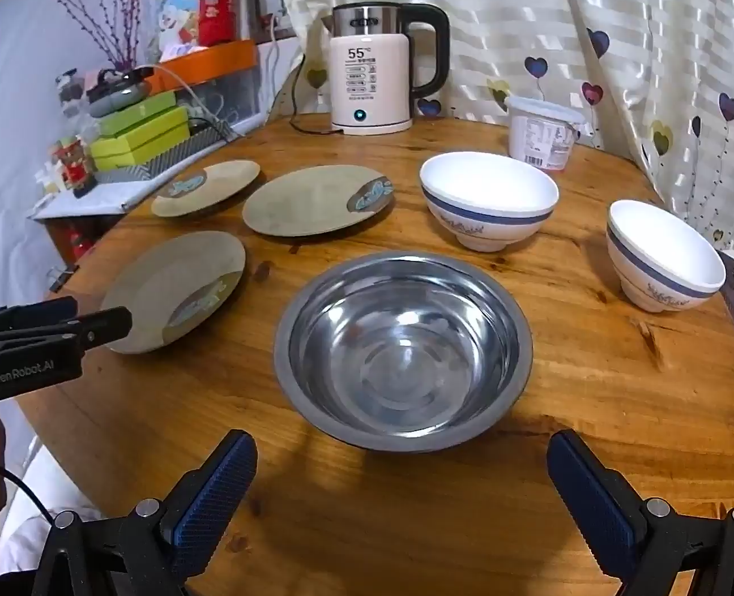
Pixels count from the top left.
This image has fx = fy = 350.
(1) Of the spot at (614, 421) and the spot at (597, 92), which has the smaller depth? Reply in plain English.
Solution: Checking the spot at (614, 421) against the spot at (597, 92), the one with less depth is the spot at (614, 421).
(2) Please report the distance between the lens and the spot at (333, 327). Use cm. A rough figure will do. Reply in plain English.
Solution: Seen from the camera, the spot at (333, 327) lies at a depth of 20 cm.
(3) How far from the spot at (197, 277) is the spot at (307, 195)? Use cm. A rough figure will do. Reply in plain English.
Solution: The spot at (307, 195) and the spot at (197, 277) are 14 cm apart.
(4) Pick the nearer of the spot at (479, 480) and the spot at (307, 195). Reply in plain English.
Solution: Of the spot at (479, 480) and the spot at (307, 195), the one in front from the camera's view is the spot at (479, 480).
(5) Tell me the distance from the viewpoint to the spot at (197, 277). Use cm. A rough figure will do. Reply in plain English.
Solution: The distance from the camera to the spot at (197, 277) is 28 cm.
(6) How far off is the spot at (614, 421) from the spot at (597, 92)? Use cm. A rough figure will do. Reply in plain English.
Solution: Measured point to point, the spot at (597, 92) and the spot at (614, 421) are 68 cm apart.
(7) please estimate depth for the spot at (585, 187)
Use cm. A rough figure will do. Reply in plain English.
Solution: From the viewpoint of this photo, the spot at (585, 187) is 38 cm away.
